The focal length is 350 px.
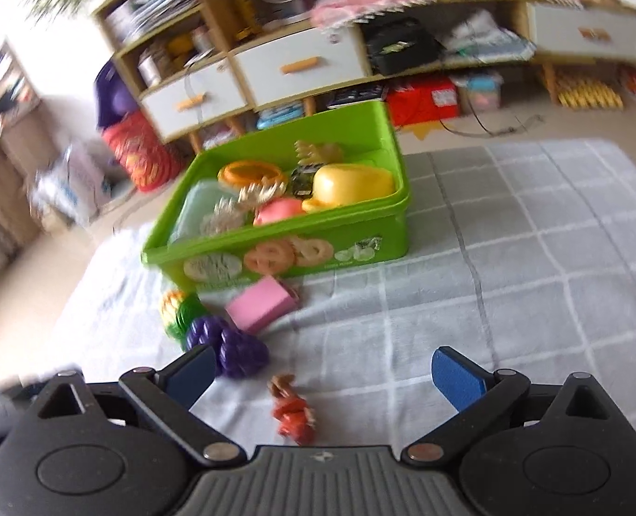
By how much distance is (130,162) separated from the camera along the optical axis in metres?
1.272

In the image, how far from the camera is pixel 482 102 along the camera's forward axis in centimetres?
95.9

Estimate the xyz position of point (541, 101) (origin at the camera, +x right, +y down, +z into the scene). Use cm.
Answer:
(78.1, -55.9, 94.9)

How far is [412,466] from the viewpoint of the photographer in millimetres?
53

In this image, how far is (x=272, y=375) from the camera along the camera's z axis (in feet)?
0.801

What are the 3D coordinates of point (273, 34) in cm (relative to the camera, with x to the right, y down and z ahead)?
(-13.6, -67.2, 88.0)

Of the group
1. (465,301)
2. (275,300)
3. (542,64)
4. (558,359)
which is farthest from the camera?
(542,64)

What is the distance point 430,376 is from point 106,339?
34.4cm

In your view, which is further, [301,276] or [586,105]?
[586,105]

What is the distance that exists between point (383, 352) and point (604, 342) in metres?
0.162

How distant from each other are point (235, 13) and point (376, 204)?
3.755 ft

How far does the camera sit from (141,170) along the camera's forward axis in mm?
1301

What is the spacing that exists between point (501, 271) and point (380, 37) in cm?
87.5

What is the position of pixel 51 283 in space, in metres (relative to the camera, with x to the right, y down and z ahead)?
(-1.240, 0.109, 1.261)

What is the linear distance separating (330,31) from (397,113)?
34.1 centimetres

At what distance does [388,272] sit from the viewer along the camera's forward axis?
0.278 meters

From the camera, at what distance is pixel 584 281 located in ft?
0.683

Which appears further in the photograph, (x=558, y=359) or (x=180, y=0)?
(x=180, y=0)

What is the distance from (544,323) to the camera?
20.1cm

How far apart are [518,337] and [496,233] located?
101 millimetres

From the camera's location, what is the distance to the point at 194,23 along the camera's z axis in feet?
3.269

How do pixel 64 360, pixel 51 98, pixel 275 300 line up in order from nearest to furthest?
pixel 275 300 → pixel 64 360 → pixel 51 98

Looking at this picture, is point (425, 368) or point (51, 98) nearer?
point (425, 368)
